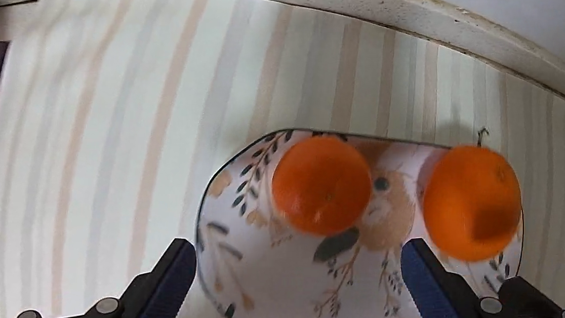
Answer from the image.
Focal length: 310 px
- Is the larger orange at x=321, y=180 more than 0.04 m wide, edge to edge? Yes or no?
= yes
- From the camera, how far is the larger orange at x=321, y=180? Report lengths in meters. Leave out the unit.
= 0.182
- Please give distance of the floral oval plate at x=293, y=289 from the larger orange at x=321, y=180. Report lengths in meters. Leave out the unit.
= 0.096
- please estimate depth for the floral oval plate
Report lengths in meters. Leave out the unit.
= 0.220
